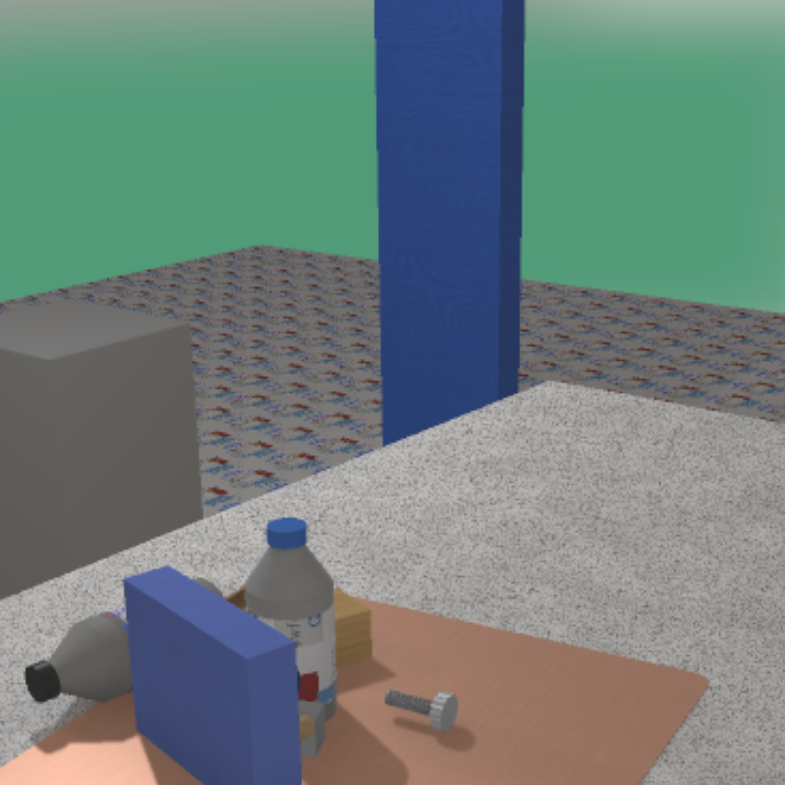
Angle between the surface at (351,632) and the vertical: 0°
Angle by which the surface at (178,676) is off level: 90°
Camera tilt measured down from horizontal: 16°
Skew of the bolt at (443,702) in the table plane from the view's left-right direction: 30°
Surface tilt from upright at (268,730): 0°
